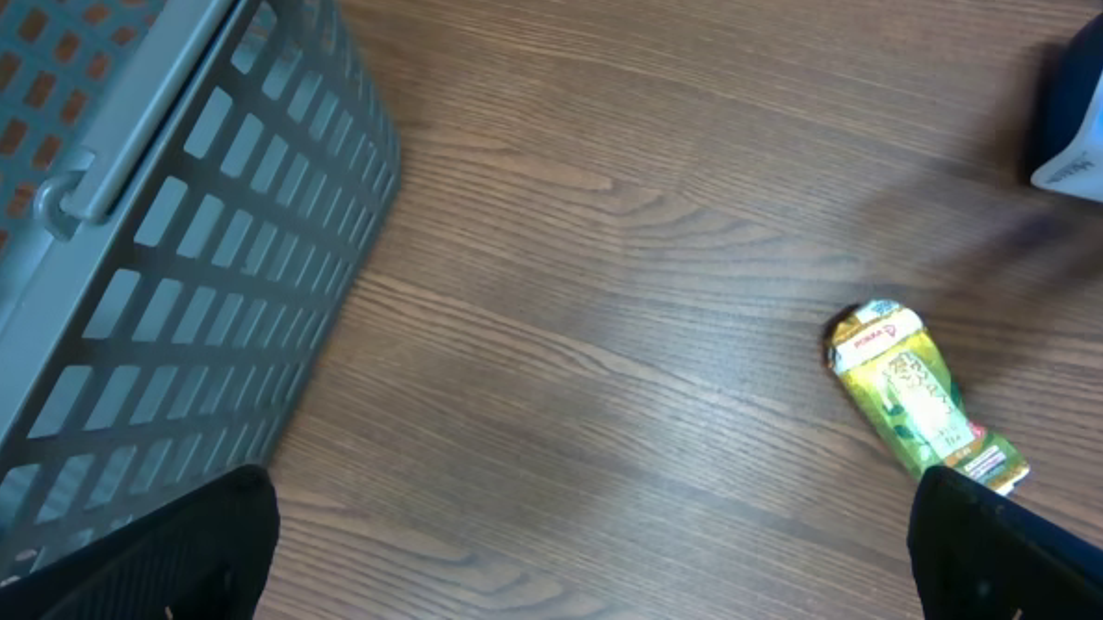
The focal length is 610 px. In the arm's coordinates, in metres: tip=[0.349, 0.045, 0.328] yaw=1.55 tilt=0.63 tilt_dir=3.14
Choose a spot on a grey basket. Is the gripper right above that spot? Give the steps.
Grey basket: at (184, 90)
Where the gripper would land: (585, 419)
Error right in the image ≈ -0.127 m
Error up in the image ≈ 0.111 m
Image right, in the arm's axes = (cos(yaw), sin(yaw)) = (cos(1.55), sin(1.55)) = (0.021, 1.000)
Image up, in the arm's axes = (-sin(yaw), cos(yaw)) = (-1.000, 0.021)
Move = error right * image right + error up * image up = -0.127 * (0.021, 1.000) + 0.111 * (-1.000, 0.021) = (-0.114, -0.125) m
Target = tip + move = (0.349, 0.045) + (-0.114, -0.125) = (0.235, -0.080) m
Length of the move = sqrt((-0.114)^2 + (-0.125)^2) = 0.169 m
Lined up (within 0.02 m)? 0.169 >= 0.02, so no
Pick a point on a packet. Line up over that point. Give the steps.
Packet: at (886, 362)
Where the gripper would land: (585, 419)
Error right in the image ≈ 0.195 m
Error up in the image ≈ 0.038 m
Image right, in the arm's axes = (cos(yaw), sin(yaw)) = (cos(1.55), sin(1.55)) = (0.021, 1.000)
Image up, in the arm's axes = (-sin(yaw), cos(yaw)) = (-1.000, 0.021)
Move = error right * image right + error up * image up = 0.195 * (0.021, 1.000) + 0.038 * (-1.000, 0.021) = (-0.034, 0.196) m
Target = tip + move = (0.349, 0.045) + (-0.034, 0.196) = (0.315, 0.241) m
Length of the move = sqrt((-0.034)^2 + 0.196^2) = 0.199 m
Lined up before moving (within 0.02 m)? 0.199 >= 0.02, so no
